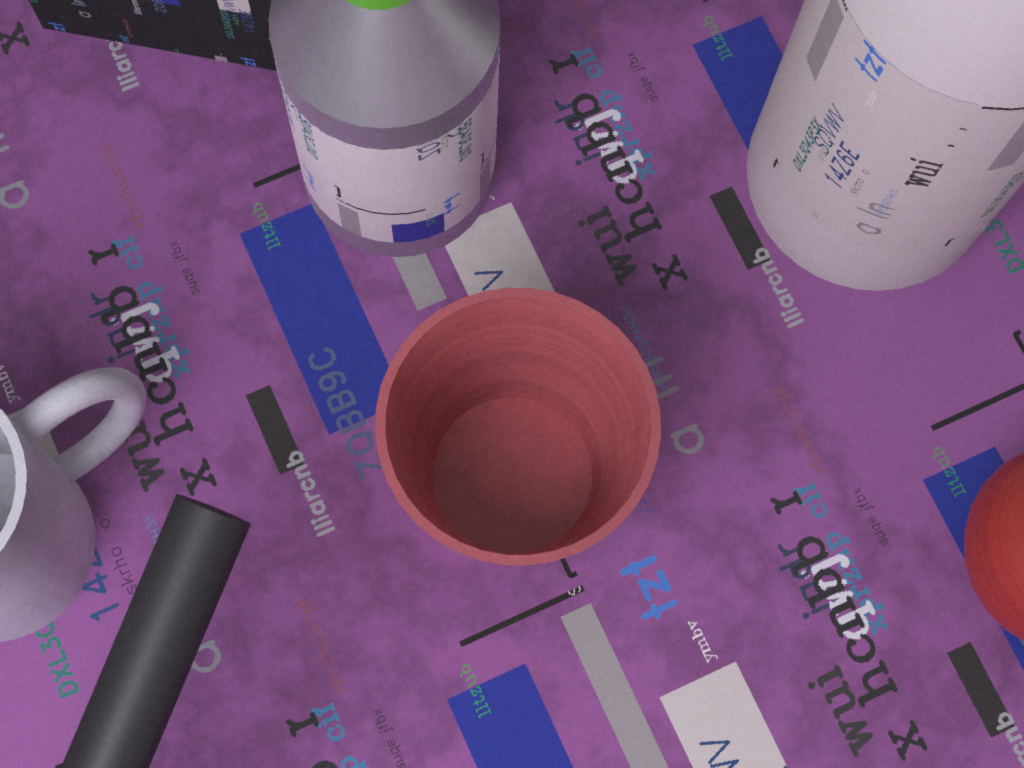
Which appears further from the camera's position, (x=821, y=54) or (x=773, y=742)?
(x=773, y=742)

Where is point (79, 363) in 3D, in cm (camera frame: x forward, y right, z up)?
(59.9, -14.8, 0.7)

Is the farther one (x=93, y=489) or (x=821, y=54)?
(x=93, y=489)

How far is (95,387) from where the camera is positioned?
0.52 m

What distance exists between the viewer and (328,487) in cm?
59.0

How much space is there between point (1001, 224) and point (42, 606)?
354 millimetres

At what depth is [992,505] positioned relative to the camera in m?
0.55

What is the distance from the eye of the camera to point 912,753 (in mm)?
572

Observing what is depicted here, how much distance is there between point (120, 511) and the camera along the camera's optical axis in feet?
1.92

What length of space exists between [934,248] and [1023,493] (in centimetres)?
8.8

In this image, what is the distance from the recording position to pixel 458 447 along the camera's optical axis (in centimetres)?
59.1

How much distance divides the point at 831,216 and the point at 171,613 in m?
0.25

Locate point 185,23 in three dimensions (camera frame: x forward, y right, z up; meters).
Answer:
(0.605, -0.113, 0.125)

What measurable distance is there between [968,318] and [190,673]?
11.53 inches

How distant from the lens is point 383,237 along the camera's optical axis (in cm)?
59.4

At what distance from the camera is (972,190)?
52.3cm

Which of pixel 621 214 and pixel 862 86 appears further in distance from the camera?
pixel 621 214

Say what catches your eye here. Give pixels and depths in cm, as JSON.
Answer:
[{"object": "mug", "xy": [53, 497], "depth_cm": 52.5}]
